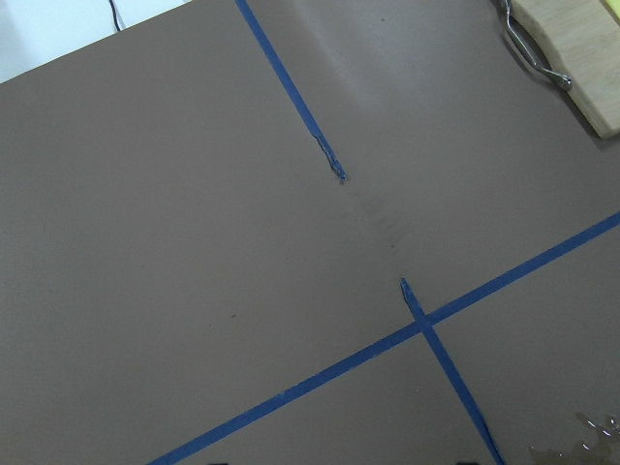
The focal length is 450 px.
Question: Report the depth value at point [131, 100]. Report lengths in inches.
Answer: 17.7 inches

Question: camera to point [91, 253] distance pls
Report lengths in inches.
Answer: 16.2 inches

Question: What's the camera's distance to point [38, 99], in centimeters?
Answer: 45.4 centimeters

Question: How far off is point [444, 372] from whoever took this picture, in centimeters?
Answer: 37.7 centimeters

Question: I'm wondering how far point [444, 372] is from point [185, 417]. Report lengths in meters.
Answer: 0.218 meters

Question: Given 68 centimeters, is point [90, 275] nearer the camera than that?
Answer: Yes

